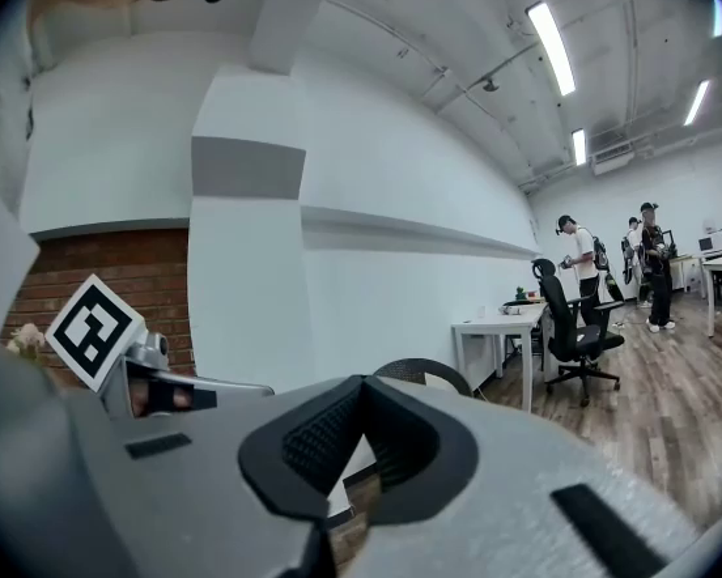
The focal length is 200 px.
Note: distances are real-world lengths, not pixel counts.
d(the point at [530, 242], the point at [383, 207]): 377.0 cm
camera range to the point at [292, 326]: 72.3 cm
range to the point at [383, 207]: 109.8 cm
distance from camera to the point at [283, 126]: 63.1 cm
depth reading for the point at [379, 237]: 125.5 cm
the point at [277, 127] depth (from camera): 61.8 cm
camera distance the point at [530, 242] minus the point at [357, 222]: 197.7 cm
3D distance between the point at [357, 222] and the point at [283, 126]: 63.8 cm
